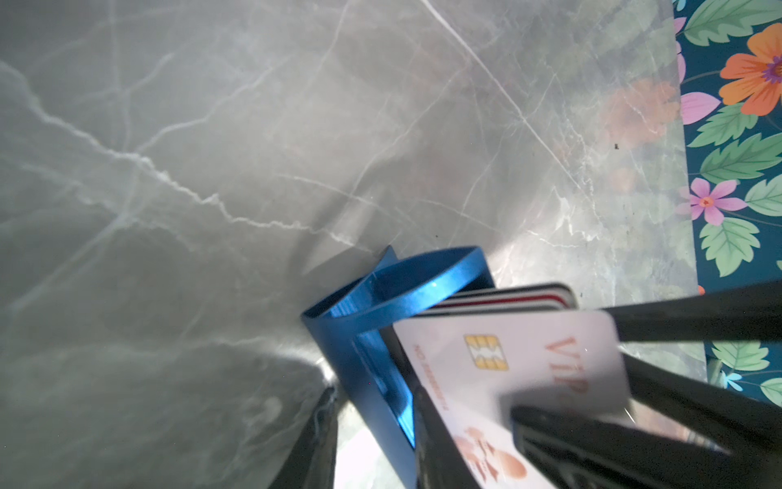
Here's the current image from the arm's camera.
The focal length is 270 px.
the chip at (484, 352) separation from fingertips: 0.041 m.
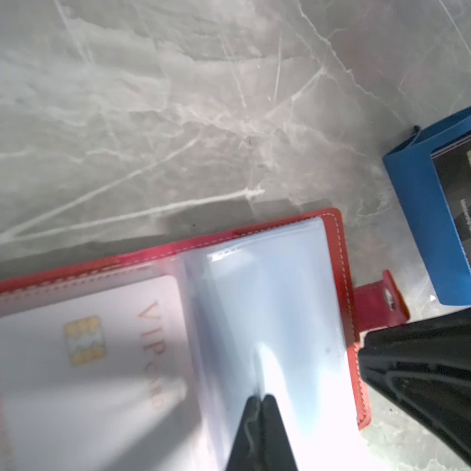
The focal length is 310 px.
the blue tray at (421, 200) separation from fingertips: 0.134 m.
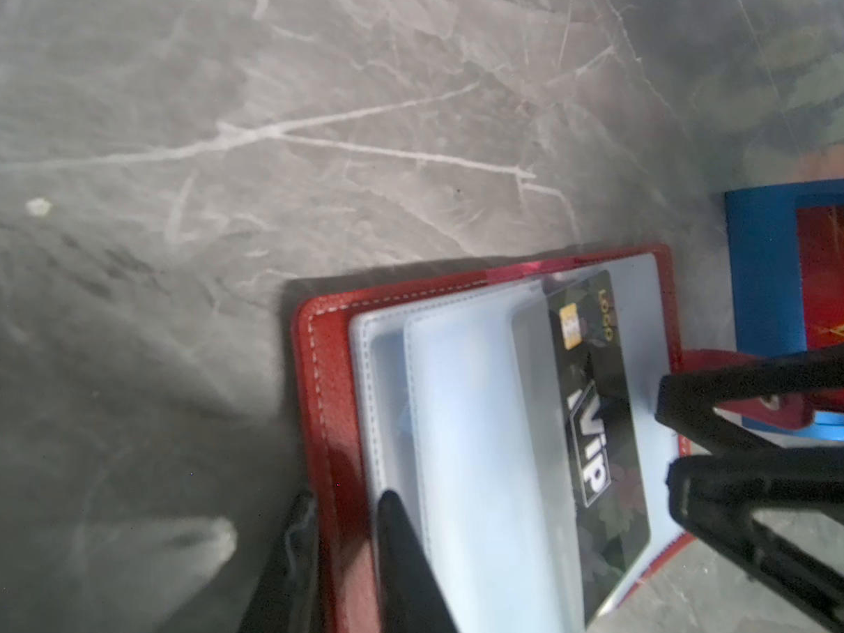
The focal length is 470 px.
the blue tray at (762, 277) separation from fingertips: 0.217 m.
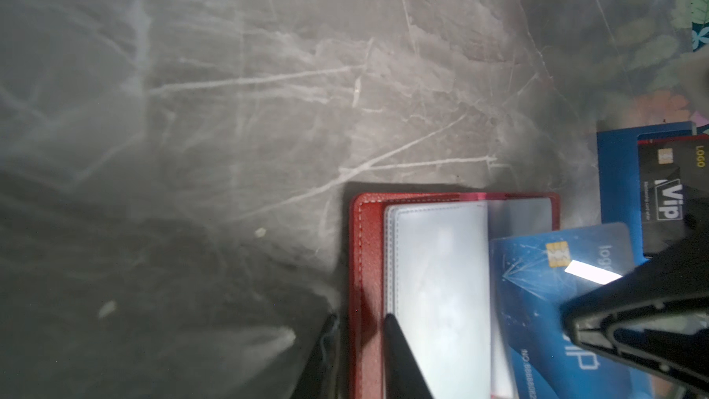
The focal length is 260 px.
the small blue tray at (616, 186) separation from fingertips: 0.243 m.
